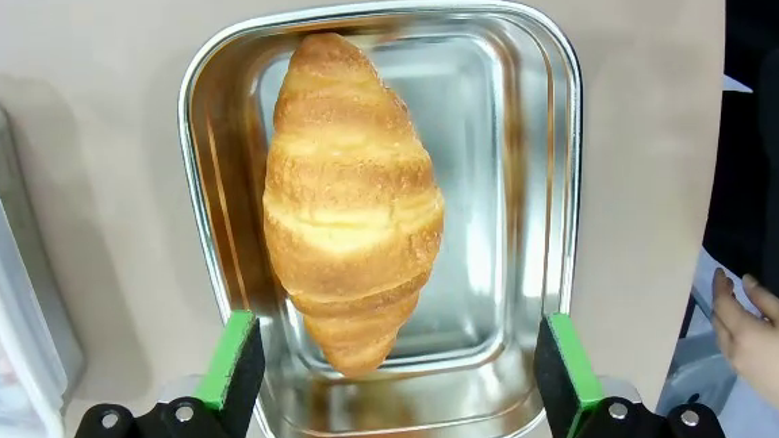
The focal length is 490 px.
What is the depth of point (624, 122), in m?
0.209
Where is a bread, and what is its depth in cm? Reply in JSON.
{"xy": [353, 219], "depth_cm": 16.0}
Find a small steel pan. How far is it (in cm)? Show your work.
Location: (565, 123)
Edges: (202, 251), (577, 211)
Size in the image = sqrt((577 - 202)**2 + (251 - 211)**2) = 377 px
Actual size ~ 13.0 cm
Distance = focal length * actual size / size in the image = 490 * 13.0 / 377 = 16.9 cm
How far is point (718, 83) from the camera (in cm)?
20.6
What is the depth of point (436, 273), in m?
0.229
